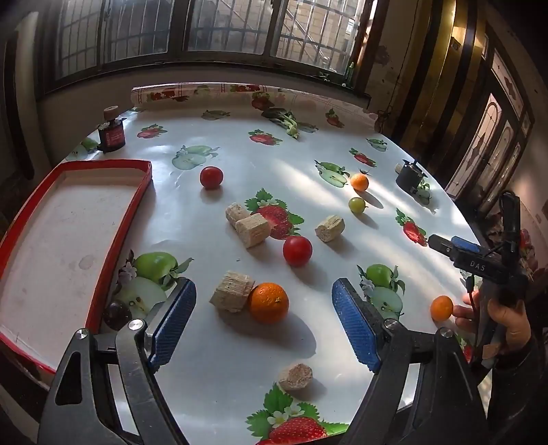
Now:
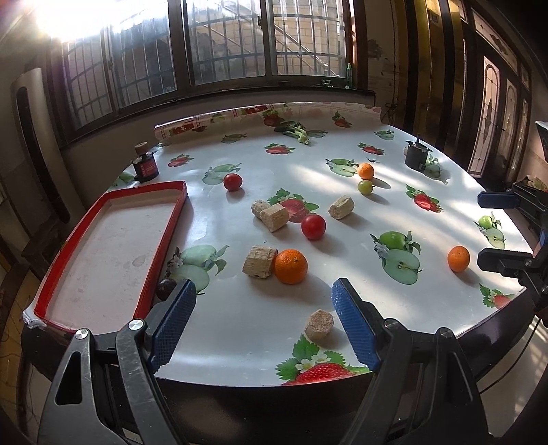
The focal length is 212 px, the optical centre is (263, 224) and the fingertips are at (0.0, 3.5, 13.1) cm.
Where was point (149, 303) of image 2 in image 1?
[98, 324]
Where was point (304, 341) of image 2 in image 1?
[277, 391]
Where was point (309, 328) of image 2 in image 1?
[285, 382]
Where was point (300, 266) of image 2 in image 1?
[282, 307]
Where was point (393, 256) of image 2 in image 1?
[377, 295]
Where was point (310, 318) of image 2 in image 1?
[288, 372]
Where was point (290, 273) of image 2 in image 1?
[268, 314]
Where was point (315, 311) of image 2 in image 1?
[294, 365]
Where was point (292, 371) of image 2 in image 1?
[264, 425]
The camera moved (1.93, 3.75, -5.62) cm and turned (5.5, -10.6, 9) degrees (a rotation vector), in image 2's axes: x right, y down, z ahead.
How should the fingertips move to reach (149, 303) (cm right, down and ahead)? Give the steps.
Same point in image 1: (98, 324)
Lens distortion: too large to triangulate
Estimated depth ≈ 19.2 cm
Right of the camera ≈ -12.2 cm
Down from the camera ≈ 8.4 cm
Offset = (right, down, depth) − fingertips = (-12.2, 8.4, 19.2) − (0.0, 3.5, 13.1) = (-12.2, 4.9, 6.1) cm
Is that point where the fingertips would close? no
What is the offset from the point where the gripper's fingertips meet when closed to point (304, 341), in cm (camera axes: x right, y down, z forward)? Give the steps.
Same point in image 1: (277, 391)
Lens distortion: too large to triangulate
Estimated depth ≈ 17.1 cm
Right of the camera ≈ 3.8 cm
Down from the camera ≈ 10.8 cm
Offset = (right, down, depth) − fingertips = (3.8, 10.8, 17.1) − (0.0, 3.5, 13.1) = (3.8, 7.3, 4.0) cm
Is that point where the fingertips would close? no
